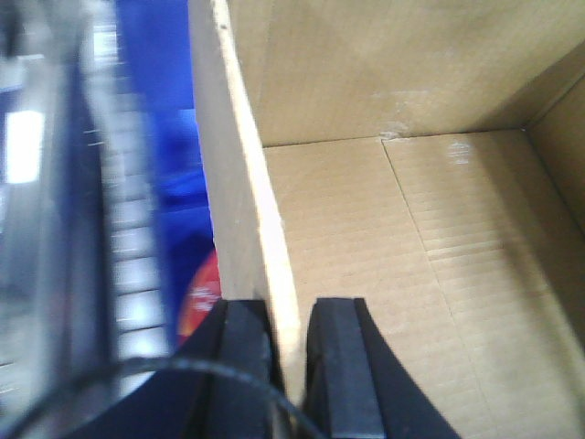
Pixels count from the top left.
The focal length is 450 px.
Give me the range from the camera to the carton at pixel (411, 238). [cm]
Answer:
35.0 centimeters
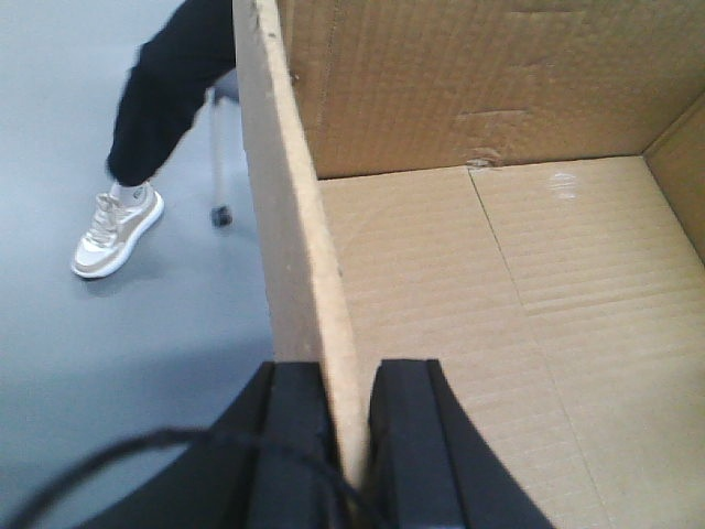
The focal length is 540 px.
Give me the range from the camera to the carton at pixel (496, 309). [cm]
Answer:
32.4 centimeters
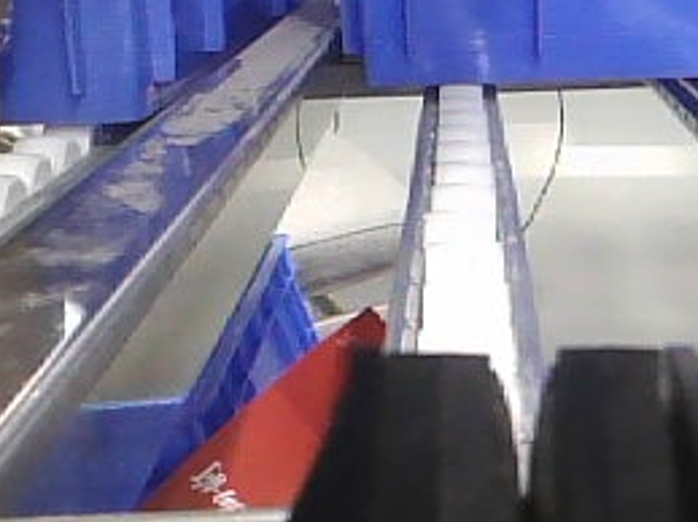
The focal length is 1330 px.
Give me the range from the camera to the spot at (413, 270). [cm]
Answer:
38.7 centimeters
